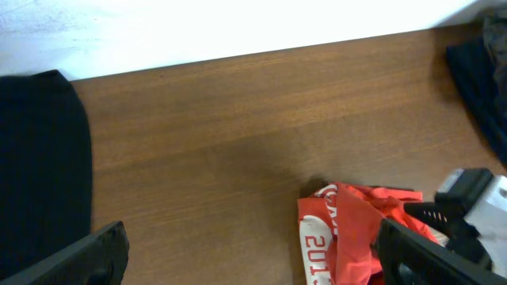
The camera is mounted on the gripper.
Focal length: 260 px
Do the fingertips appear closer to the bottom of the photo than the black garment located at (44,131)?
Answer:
yes
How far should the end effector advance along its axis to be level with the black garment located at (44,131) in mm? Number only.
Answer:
270
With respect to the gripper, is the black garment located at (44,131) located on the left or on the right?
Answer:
left
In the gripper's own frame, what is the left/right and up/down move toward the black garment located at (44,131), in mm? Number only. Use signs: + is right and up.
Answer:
(-306, -76)
